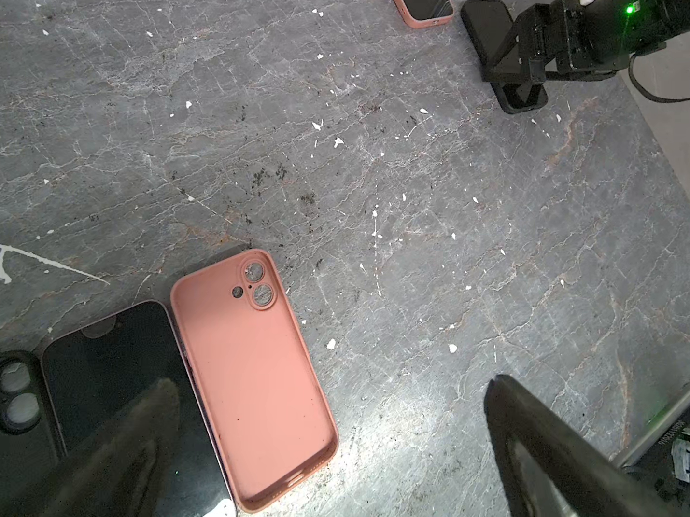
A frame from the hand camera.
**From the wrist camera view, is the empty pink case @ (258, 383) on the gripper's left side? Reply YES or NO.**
YES

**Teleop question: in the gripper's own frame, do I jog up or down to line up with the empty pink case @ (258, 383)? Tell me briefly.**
Move the gripper down.

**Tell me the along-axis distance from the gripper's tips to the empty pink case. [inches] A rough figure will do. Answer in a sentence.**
The approach-axis offset between the TCP and the empty pink case is 4 in.

